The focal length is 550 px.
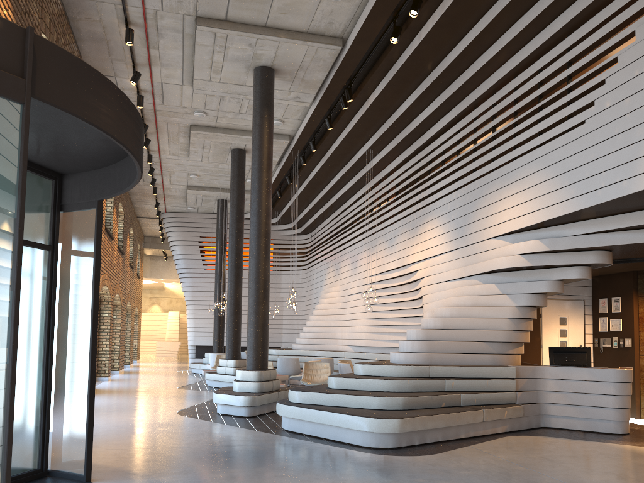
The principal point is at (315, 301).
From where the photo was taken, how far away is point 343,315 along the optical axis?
16286 millimetres

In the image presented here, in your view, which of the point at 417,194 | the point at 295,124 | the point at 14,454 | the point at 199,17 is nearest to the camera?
the point at 14,454

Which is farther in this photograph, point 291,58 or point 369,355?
point 369,355

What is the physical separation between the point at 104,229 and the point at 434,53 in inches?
342

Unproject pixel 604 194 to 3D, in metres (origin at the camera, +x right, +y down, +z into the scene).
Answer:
(3.31, -1.23, 6.36)

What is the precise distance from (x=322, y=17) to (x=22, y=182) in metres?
7.03

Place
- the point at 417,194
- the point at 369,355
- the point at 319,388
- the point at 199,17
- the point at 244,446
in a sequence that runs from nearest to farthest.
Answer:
the point at 244,446 < the point at 319,388 < the point at 199,17 < the point at 417,194 < the point at 369,355

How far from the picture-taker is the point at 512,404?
8.01 metres

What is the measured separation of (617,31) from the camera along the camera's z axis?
642cm

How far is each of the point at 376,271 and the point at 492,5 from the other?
23.4ft

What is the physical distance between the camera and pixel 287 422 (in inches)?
298

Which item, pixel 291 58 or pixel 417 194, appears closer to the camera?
pixel 291 58

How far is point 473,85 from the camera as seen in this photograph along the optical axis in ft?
29.5

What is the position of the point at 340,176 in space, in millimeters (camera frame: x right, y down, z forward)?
(669, -3348, 14839)

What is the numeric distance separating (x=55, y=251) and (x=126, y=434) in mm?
2995

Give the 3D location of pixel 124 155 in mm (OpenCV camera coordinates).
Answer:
(-1546, -1187, 4494)

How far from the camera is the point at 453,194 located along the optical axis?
993cm

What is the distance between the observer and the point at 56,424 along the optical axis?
496cm

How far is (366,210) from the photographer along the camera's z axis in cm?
1487

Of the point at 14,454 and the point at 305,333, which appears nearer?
the point at 14,454

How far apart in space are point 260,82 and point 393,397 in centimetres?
603

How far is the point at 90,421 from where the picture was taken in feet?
15.7

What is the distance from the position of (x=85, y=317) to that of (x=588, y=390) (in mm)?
6737
